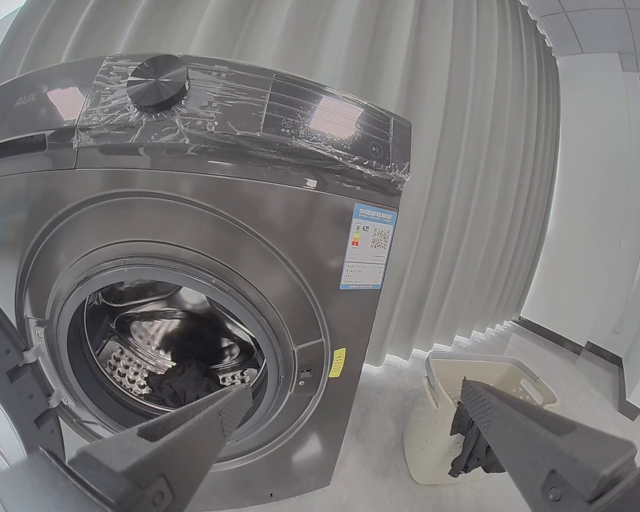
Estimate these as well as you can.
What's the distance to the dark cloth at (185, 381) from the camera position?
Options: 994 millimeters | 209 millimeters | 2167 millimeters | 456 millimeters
456 millimeters
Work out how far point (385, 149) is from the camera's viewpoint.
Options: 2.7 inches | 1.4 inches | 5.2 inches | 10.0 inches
10.0 inches
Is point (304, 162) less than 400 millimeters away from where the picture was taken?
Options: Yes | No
Yes
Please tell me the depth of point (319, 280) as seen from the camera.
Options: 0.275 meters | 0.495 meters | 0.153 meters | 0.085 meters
0.275 meters
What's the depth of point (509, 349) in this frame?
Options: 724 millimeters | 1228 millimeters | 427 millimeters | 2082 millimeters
1228 millimeters
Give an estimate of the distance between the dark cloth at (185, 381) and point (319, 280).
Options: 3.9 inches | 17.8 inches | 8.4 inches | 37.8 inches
17.8 inches
